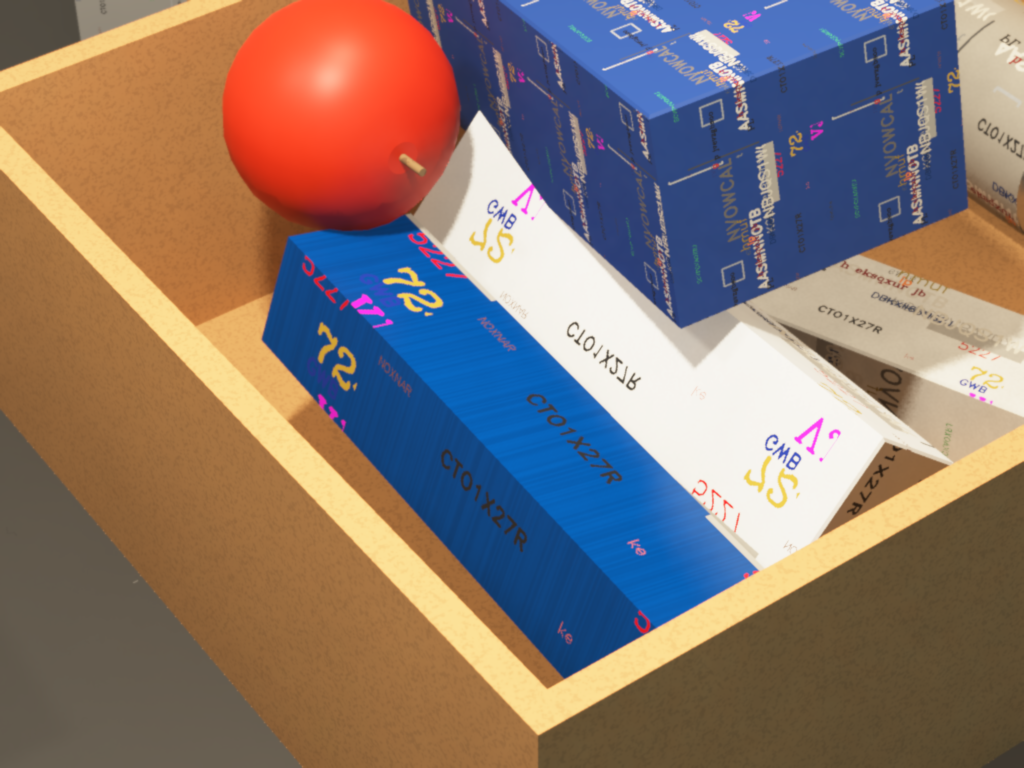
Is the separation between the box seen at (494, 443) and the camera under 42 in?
Yes.
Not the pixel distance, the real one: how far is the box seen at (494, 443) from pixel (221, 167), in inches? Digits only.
7.0
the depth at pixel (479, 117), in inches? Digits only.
29.4
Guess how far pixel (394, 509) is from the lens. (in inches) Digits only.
29.5
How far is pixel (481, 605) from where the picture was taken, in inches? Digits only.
28.3
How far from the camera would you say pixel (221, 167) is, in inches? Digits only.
30.8
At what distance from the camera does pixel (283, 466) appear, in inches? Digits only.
23.4
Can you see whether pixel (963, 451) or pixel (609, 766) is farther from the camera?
pixel (963, 451)
